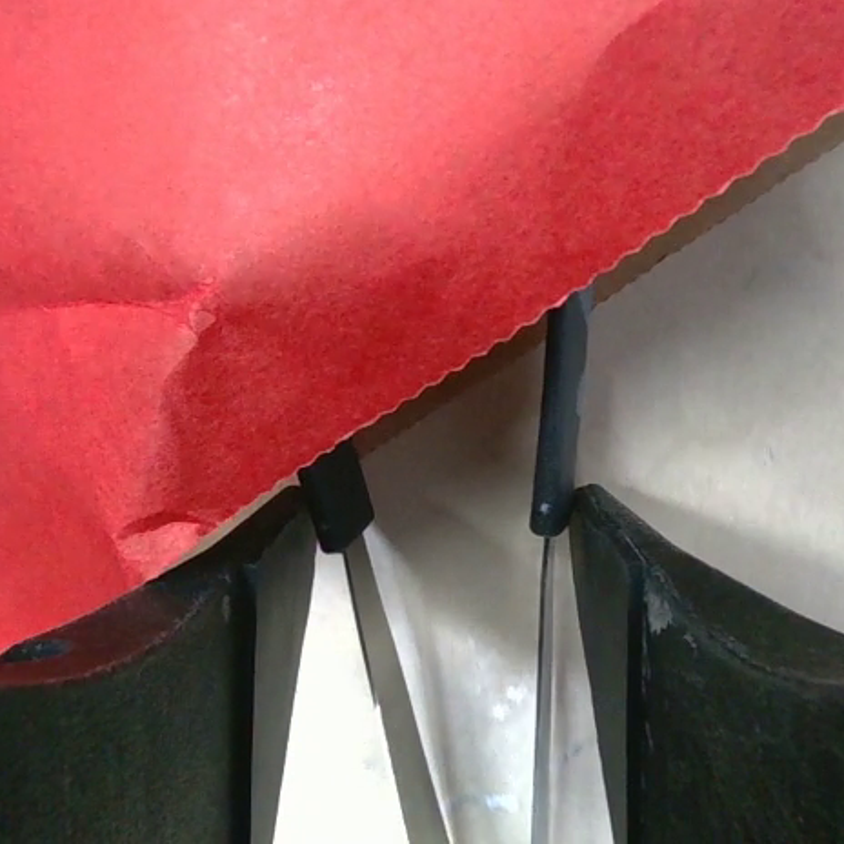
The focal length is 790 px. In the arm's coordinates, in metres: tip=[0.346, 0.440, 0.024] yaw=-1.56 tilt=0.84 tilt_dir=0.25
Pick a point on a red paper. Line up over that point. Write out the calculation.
Red paper: at (106, 221)
Going straight down, the gripper lands at: (456, 492)
Error right in the picture ≈ -0.067 m
Error up in the picture ≈ 0.055 m
Picture right, in the arm's axes = (cos(yaw), sin(yaw)) = (cos(-1.56), sin(-1.56)) = (0.011, -1.000)
Picture up, in the arm's axes = (-sin(yaw), cos(yaw)) = (1.000, 0.011)
Move = error right × picture right + error up × picture up = -0.067 × (0.011, -1.000) + 0.055 × (1.000, 0.011) = (0.054, 0.068) m
Target = tip + move = (0.346, 0.440) + (0.054, 0.068) = (0.400, 0.508) m
Length of the move = √(0.054² + 0.068²) = 0.087 m
Lined up already (within 0.02 m)? 0.087 ≥ 0.02, so no
